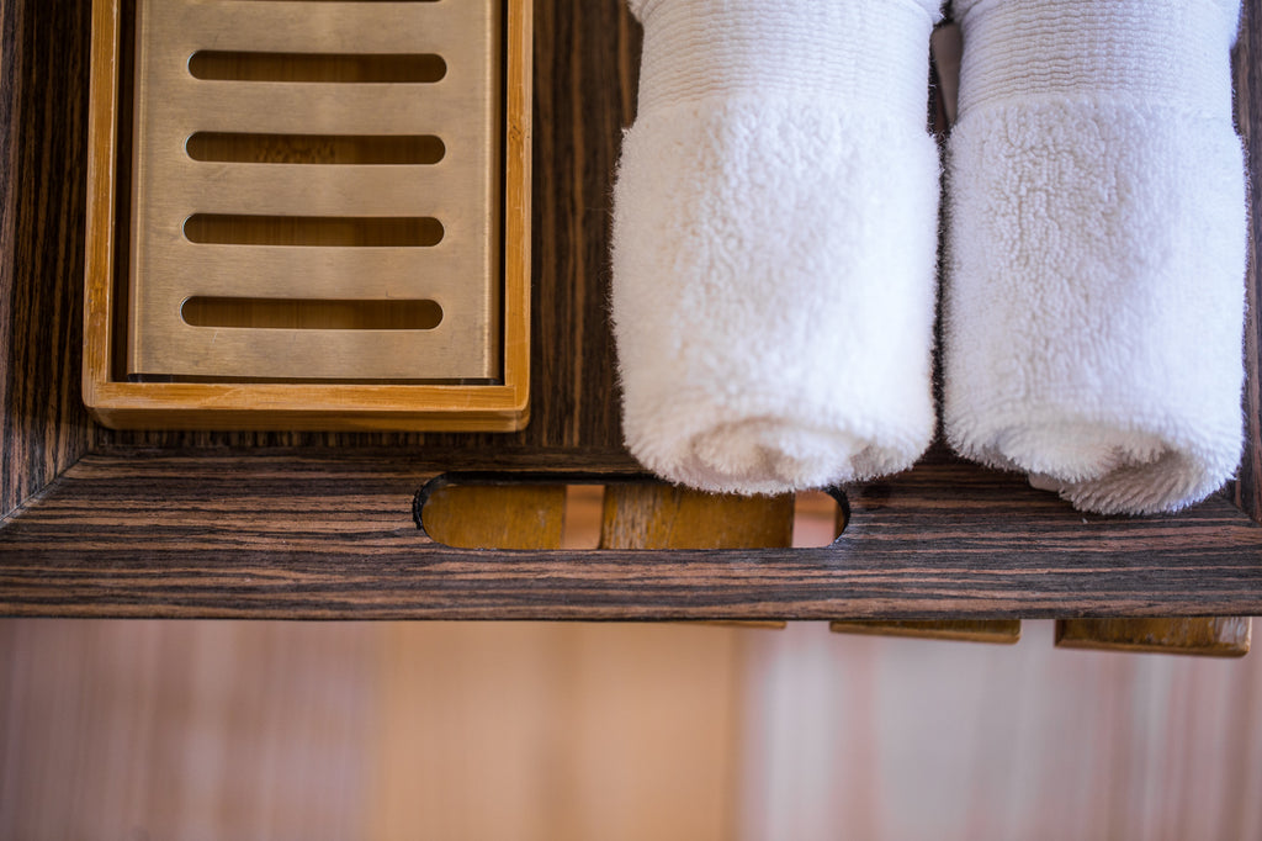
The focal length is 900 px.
| the oval slot cutout seen at x=619, y=516 distance from lens | 23.2 cm |
| length estimate for the oval slot cutout seen at x=619, y=516 | 11.0 cm |
| estimated depth of the wooden peg under shelf seen at x=1157, y=634 | 23.5 cm |
